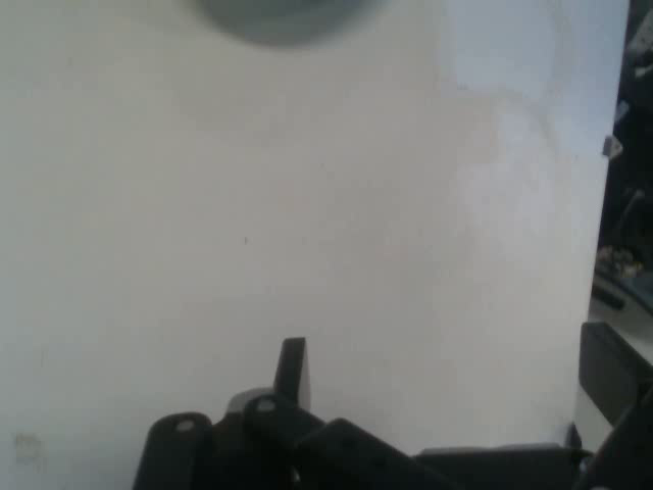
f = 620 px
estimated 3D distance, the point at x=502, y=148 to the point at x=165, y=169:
21.4 cm
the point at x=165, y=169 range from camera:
39.5 cm
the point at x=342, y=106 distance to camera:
39.6 cm
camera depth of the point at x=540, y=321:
38.0 cm
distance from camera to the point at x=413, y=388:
37.8 cm
